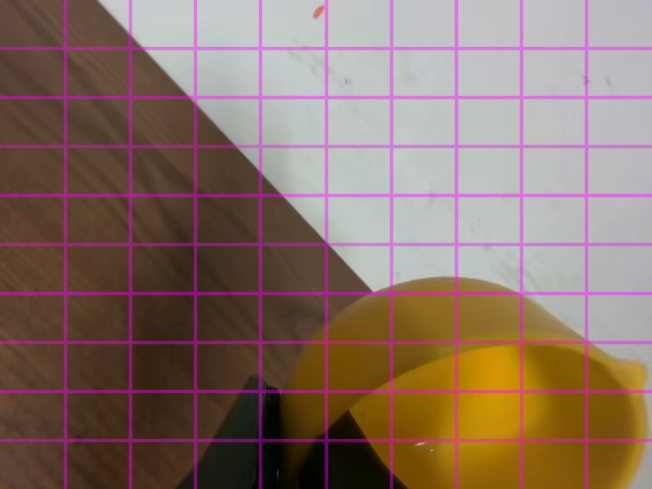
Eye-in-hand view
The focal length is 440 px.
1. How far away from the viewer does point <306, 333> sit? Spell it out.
Seventeen inches
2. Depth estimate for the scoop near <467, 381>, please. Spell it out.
Four inches
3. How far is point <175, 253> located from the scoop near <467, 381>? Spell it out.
Twelve inches
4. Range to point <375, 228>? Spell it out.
Eighteen inches
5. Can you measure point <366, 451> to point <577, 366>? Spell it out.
Two inches
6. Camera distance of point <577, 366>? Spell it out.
Four inches
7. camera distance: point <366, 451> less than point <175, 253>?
Yes
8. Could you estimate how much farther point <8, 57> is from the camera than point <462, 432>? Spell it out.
Nine inches
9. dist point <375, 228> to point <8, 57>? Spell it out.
Fourteen inches
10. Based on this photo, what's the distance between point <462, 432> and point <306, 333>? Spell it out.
Thirteen inches
